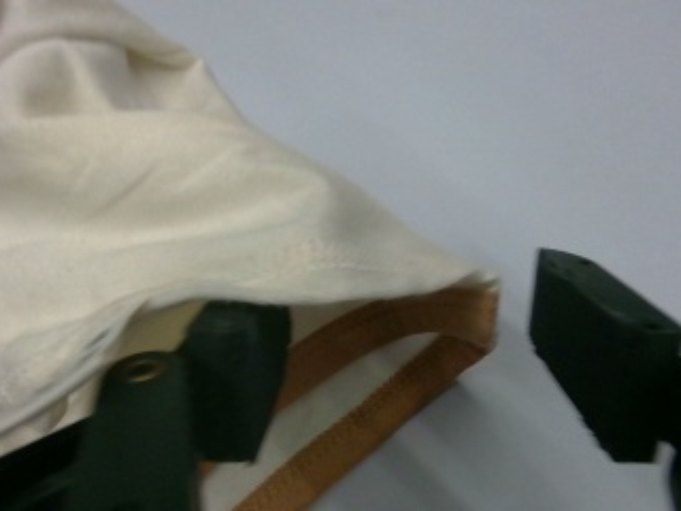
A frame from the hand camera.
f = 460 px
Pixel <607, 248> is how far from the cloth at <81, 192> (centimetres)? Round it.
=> around 16cm
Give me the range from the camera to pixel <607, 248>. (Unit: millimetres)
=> around 147mm
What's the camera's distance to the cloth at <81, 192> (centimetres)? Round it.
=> around 14cm
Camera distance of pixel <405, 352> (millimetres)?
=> around 107mm
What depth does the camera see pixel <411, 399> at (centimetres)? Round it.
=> around 10cm
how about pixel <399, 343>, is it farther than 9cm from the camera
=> yes
